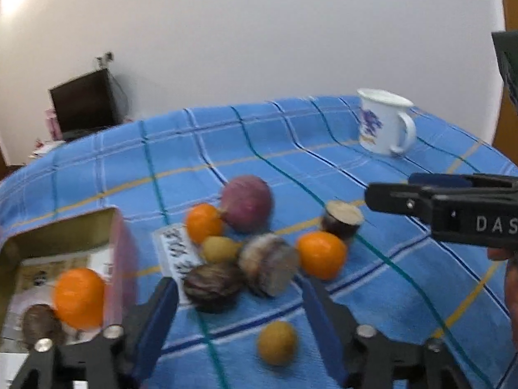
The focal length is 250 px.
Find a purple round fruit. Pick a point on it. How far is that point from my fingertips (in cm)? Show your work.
Where the fingertips would meet: pixel (240, 283), depth ≈ 13.1 cm
Purple round fruit: pixel (247, 202), depth ≈ 21.0 cm
Forward = object depth - fingertip depth = 21.0 - 13.1 = 7.9 cm
Right of the fingertips ≈ 0.6 cm
Down from the fingertips ≈ -4.7 cm
Straight-line distance = √(forward² + right² + down²) = √(7.9² + 0.6² + (-4.7)²) = 9.2 cm
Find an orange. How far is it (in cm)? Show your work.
Position in the image: (203, 223)
Edges: (186, 231), (218, 214)
Span in the image = √((218 - 186)² + (231 - 214)²) = 36 px
True span ≈ 3.1 cm
Depth = focal length × true span / span in the image = 250 × 3.1 / 36 = 21.5 cm
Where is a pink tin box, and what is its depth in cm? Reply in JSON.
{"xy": [40, 249], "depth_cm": 20.2}
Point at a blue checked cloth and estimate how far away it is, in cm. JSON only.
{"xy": [392, 306], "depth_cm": 15.2}
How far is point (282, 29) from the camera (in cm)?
101.4
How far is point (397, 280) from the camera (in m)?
0.169
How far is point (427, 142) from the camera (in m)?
0.363
